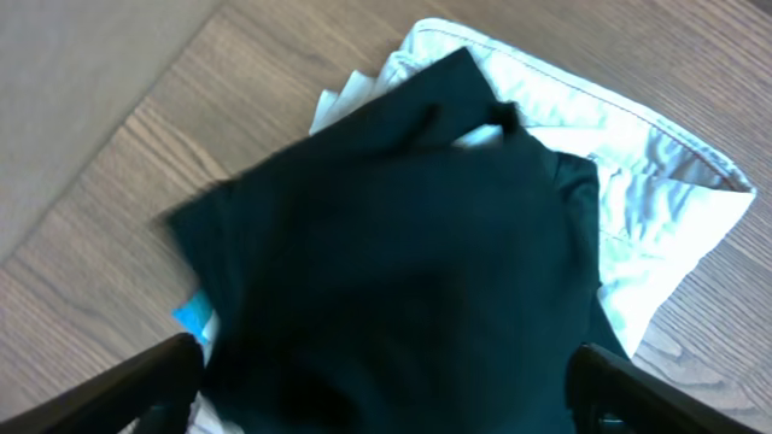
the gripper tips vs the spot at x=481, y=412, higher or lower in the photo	higher
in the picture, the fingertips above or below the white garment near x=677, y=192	below
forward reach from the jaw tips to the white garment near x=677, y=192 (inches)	4.6
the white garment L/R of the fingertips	right
